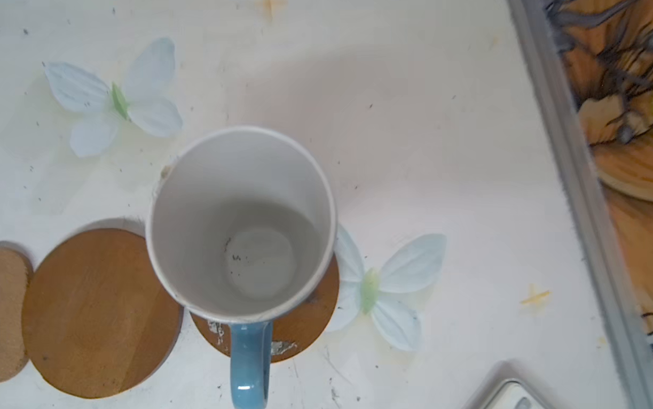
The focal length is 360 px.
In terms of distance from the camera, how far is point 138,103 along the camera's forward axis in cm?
29.2

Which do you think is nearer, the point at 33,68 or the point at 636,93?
the point at 33,68

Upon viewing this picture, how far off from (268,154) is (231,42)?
180mm

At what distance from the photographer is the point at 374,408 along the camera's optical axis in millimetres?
239

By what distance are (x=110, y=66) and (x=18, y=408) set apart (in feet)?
0.830

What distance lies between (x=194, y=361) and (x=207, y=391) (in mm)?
22

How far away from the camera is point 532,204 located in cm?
29.7

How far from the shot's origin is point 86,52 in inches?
11.86

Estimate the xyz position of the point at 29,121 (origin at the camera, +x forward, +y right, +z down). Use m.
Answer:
(0.279, -0.237, -0.062)

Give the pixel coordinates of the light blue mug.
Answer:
[241, 224]

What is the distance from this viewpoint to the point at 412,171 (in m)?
0.297

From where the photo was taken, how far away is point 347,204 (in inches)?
11.14

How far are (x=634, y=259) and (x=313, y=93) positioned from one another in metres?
0.305

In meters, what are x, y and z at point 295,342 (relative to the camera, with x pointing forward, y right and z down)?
(0.236, -0.022, 0.089)

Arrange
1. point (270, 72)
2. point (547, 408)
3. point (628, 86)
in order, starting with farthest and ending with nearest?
point (628, 86) → point (270, 72) → point (547, 408)

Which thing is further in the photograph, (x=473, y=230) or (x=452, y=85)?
(x=452, y=85)

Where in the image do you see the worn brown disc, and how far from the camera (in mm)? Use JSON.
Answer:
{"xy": [293, 328], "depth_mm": 239}

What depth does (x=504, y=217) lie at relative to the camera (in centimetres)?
29.2

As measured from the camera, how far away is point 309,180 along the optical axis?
0.566 ft
